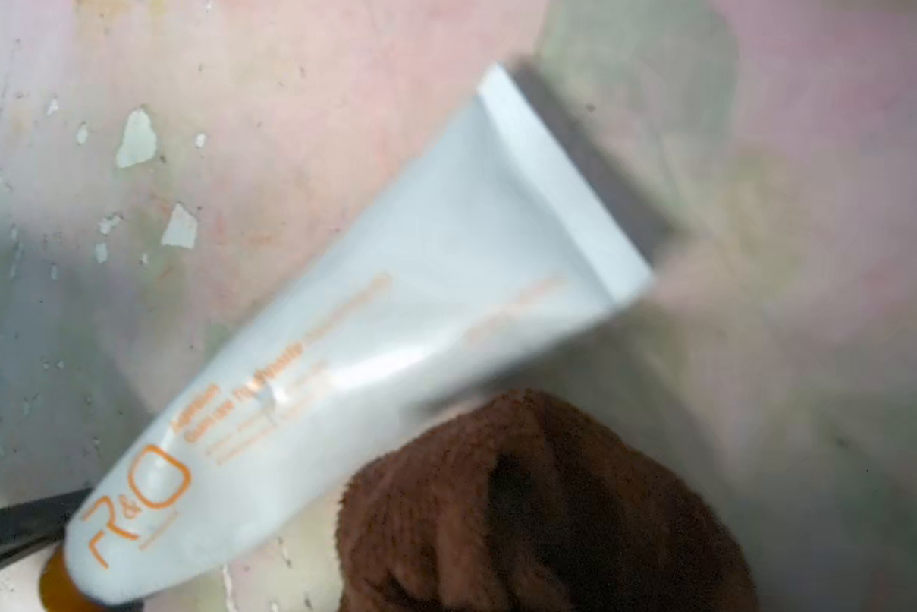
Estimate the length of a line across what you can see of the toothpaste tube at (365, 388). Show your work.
Real span ≈ 12.6 cm
Edges: (180, 582), (576, 170)
Span in the image = √((576 - 180)² + (582 - 170)²) = 571 px
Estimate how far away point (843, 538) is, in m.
0.08
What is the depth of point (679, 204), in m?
0.09
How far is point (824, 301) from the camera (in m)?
0.08
